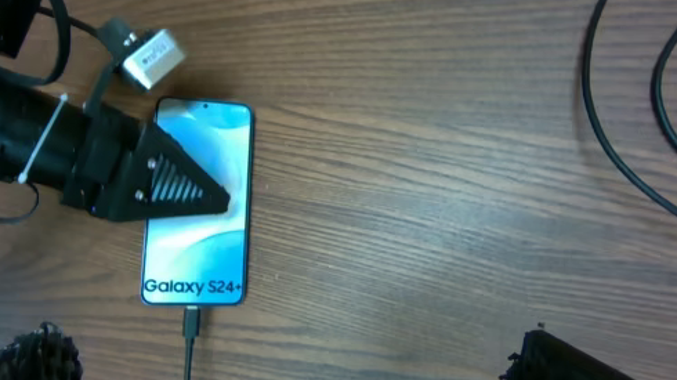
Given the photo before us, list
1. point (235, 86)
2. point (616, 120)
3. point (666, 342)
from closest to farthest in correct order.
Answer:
point (666, 342), point (616, 120), point (235, 86)

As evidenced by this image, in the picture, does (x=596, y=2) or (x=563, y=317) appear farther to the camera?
(x=596, y=2)

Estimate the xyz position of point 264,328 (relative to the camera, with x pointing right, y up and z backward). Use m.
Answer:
(-0.056, -0.104, -0.336)

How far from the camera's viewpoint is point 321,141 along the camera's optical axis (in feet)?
1.14

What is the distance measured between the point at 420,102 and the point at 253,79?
0.452ft

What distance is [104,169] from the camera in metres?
0.26

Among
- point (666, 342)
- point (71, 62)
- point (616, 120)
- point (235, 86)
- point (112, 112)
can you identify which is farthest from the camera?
point (71, 62)

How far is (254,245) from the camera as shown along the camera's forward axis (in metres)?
0.35

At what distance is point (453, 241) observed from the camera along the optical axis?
0.32 meters

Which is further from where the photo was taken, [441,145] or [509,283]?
[441,145]

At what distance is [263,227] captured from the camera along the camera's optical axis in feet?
1.14

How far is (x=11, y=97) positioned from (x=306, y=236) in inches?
8.30

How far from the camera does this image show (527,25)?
1.083 feet

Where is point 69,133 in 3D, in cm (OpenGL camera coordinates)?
(-16.3, 3.4, -25.8)

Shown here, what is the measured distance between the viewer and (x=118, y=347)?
1.175ft

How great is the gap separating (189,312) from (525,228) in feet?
0.81

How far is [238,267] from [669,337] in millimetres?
282

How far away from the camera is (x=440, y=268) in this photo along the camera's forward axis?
318 mm

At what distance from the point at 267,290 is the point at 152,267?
0.09 m

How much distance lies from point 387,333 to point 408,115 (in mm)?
158

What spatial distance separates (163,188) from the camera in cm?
28.9

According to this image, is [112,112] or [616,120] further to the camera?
[616,120]

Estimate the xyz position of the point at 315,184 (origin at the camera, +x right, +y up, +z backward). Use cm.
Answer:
(-1.8, 0.4, -34.4)
